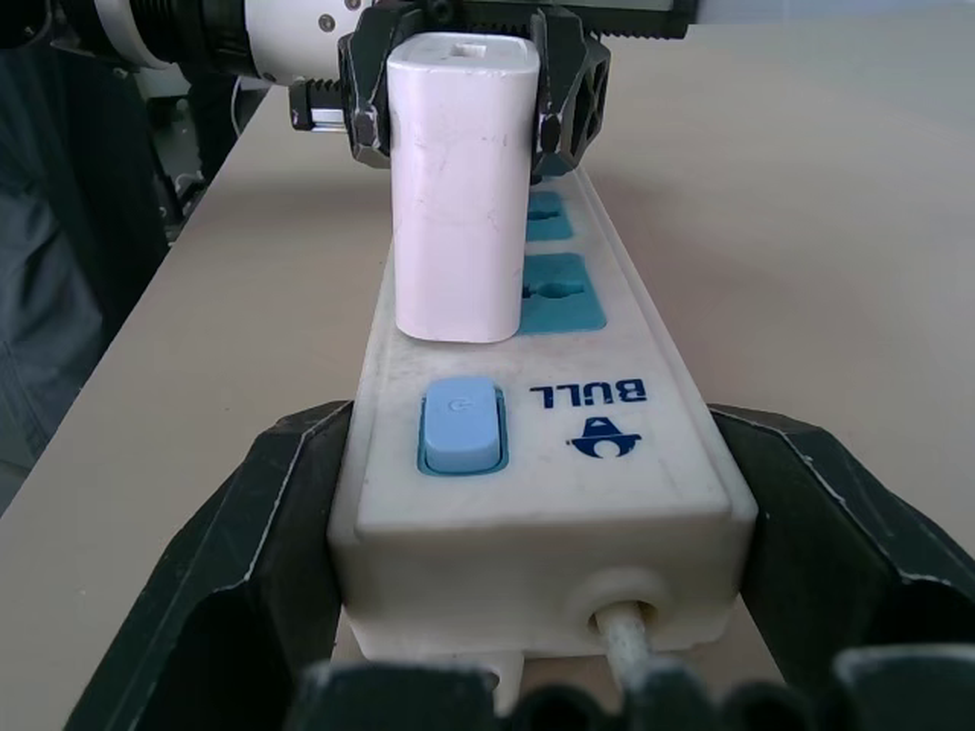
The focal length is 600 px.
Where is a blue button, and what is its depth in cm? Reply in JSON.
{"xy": [459, 424], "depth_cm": 8.4}
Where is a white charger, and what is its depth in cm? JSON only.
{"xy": [453, 181], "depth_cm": 9.4}
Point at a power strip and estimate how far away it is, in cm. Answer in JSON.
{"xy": [533, 459], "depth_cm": 8.2}
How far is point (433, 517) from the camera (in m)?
0.075
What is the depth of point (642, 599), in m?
0.081
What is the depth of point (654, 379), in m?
0.095
